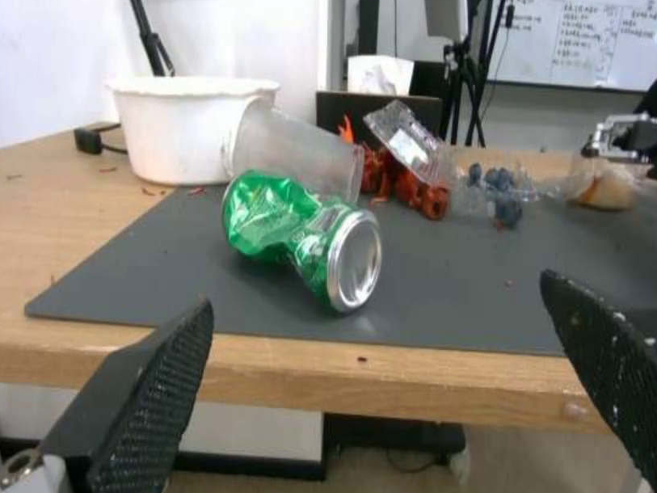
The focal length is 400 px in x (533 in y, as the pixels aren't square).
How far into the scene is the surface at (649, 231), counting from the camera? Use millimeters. Roughly 438 mm from the viewpoint.
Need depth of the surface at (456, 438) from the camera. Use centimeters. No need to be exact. About 117 cm.
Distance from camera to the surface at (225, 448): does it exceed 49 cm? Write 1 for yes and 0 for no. 1
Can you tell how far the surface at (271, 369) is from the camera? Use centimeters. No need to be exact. Approximately 23 cm.
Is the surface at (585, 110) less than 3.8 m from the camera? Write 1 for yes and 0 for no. 1
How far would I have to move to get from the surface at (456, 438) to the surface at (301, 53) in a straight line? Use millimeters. That's roughly 935 mm.
